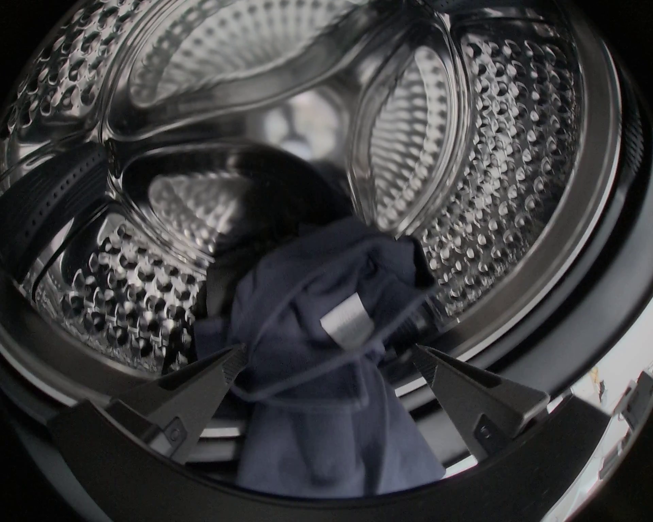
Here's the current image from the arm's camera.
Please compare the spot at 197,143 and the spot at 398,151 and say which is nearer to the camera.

The spot at 197,143.

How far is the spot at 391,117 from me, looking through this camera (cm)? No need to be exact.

16 centimetres.

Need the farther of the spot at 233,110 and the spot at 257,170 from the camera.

The spot at 257,170.

